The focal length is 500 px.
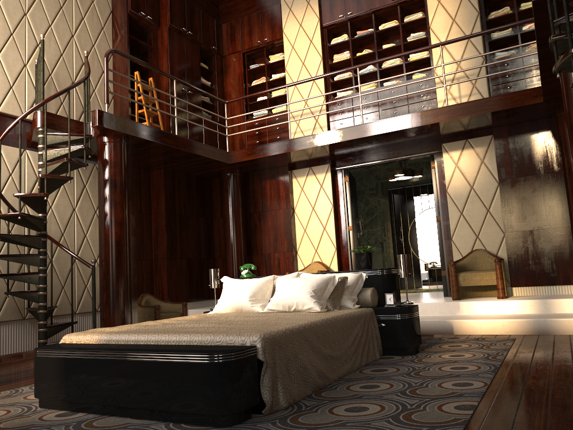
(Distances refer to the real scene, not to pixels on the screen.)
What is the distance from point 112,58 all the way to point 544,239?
567cm

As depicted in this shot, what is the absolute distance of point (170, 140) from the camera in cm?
571

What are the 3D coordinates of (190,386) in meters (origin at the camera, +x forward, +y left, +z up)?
(2.22, 0.43, -0.77)

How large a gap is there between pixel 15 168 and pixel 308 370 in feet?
13.3

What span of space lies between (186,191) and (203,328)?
4.58m

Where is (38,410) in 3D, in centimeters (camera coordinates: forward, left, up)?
(270, 135, -106)

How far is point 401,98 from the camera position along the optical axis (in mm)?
6451

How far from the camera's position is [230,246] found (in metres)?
6.92

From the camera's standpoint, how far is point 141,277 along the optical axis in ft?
21.3

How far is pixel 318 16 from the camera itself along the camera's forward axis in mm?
7075

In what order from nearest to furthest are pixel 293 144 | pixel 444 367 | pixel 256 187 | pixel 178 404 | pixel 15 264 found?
pixel 178 404, pixel 444 367, pixel 15 264, pixel 293 144, pixel 256 187

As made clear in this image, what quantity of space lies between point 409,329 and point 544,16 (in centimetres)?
231

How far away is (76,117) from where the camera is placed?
231 inches

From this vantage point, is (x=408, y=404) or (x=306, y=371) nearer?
(x=408, y=404)

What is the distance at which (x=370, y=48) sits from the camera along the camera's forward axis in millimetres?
7049

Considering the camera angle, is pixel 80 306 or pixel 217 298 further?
pixel 217 298

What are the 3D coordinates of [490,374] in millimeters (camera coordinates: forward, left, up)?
(2891, -1188, -927)

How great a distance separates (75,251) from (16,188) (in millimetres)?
951

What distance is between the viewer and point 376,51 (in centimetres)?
673

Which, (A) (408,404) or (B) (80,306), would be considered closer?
(A) (408,404)

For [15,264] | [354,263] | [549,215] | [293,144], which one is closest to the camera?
[15,264]

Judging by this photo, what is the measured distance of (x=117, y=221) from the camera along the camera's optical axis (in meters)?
5.03

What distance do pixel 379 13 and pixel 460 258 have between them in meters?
3.52
